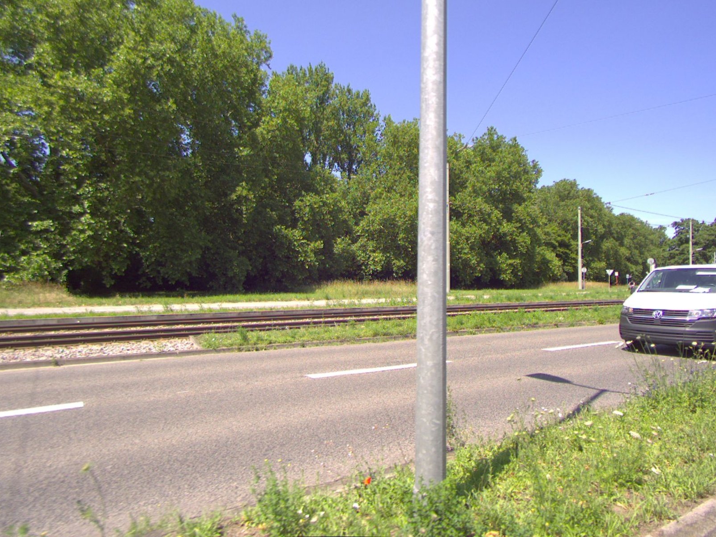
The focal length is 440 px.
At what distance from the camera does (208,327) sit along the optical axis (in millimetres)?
11216

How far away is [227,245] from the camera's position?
30443 mm

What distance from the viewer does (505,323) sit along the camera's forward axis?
14711 mm

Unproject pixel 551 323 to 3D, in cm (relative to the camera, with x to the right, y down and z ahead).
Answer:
(682, 185, 1583)

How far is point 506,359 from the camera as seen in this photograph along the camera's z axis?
321 inches

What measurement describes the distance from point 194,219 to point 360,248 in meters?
28.1

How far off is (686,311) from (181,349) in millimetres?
10714

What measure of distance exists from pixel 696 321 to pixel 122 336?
12565 mm

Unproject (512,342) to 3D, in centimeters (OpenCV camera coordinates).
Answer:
(370, 171, 1075)

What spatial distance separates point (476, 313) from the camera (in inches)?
563

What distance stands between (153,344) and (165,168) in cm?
1581

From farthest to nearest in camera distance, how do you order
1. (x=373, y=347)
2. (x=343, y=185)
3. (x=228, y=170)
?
(x=343, y=185)
(x=228, y=170)
(x=373, y=347)

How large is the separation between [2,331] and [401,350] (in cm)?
923

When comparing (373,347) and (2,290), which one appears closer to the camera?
(373,347)

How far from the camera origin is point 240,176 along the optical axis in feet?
99.0

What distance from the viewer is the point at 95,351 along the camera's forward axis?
8.24 meters

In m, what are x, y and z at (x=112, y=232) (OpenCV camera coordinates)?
(-14.40, -2.03, 25.28)

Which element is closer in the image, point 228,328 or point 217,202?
point 228,328

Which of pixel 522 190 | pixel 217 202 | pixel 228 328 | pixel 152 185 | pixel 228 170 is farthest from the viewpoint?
pixel 522 190

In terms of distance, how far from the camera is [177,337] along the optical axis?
33.1ft

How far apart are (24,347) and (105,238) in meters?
18.5

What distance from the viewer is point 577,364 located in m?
7.77

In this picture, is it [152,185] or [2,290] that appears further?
[152,185]
